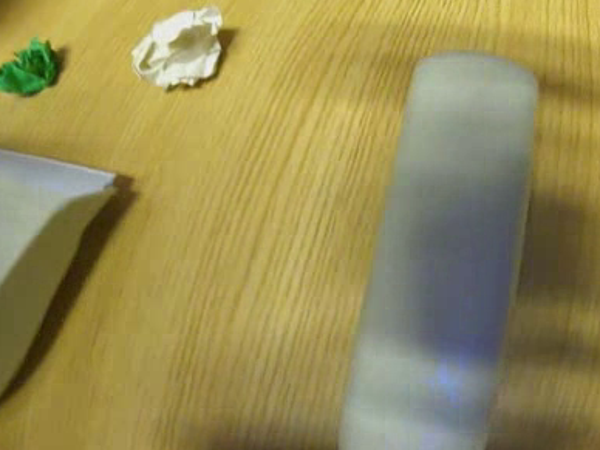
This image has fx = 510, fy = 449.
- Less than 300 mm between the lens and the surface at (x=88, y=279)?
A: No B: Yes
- B: Yes
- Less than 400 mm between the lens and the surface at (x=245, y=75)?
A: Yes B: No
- A: Yes
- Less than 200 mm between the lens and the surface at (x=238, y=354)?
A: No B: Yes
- B: Yes
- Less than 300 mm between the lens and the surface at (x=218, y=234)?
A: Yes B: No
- A: Yes
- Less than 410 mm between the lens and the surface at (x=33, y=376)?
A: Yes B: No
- A: Yes
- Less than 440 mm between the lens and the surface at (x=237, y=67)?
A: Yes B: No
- A: Yes
